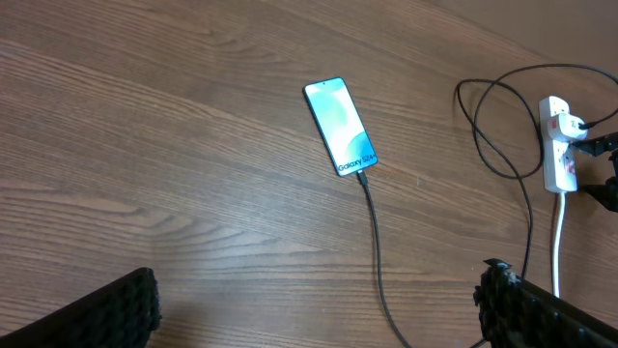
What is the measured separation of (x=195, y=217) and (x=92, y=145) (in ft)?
0.514

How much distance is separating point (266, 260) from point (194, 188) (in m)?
0.138

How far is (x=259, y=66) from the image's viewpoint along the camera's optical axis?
0.489 m

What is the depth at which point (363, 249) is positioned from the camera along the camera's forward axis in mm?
476

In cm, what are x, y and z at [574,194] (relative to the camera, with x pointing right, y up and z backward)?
(55.2, -4.2, -64.9)

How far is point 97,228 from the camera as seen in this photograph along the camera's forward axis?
1.235 ft

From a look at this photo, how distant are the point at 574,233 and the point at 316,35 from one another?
637 mm

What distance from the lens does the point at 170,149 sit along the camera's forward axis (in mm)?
422

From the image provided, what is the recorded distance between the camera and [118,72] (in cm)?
42.3

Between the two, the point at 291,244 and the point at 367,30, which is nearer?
the point at 291,244

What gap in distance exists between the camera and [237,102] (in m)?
0.465

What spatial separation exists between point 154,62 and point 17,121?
0.175m

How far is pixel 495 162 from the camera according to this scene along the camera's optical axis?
23.63 inches

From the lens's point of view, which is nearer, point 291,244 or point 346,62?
point 291,244

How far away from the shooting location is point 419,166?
0.542 metres

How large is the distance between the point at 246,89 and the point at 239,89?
0.010m

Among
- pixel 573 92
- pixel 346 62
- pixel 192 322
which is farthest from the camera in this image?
pixel 573 92

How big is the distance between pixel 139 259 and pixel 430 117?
0.515 metres

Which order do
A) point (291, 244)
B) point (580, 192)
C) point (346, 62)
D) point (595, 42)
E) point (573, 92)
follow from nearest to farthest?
point (291, 244) < point (346, 62) < point (580, 192) < point (573, 92) < point (595, 42)

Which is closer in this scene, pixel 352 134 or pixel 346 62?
pixel 352 134

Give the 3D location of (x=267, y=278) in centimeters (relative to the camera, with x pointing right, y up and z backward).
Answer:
(-5.7, -14.1, -42.4)

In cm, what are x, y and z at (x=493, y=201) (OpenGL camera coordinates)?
(34.1, -5.0, -57.7)

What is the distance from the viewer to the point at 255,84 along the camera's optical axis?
481mm
